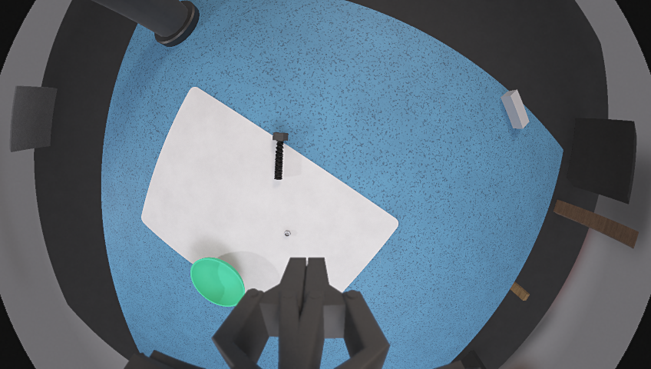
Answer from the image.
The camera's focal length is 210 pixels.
Q: From where the camera stands, is the bolt at <279, 154> or the bowl at <217, 281> closer?
A: bolt
Q: Judge whether the block at <515, 109> lies more than 5 inches away from the camera.
A: Yes.
Q: Does the camera see the spot at <381, 259> from a shorter distance than the spot at <540, 104>?
A: Yes.
